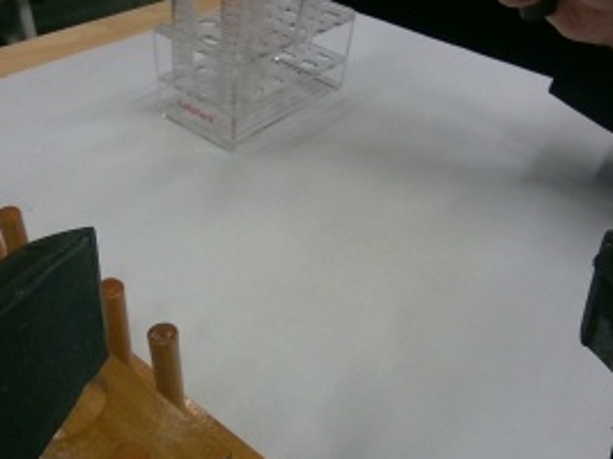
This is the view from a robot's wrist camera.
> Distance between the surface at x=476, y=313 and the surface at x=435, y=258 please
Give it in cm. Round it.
5
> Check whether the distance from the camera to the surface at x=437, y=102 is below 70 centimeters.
yes
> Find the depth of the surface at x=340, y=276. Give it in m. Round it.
0.30
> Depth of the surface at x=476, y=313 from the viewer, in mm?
288
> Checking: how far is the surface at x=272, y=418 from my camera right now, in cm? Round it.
23
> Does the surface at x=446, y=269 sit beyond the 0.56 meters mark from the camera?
no
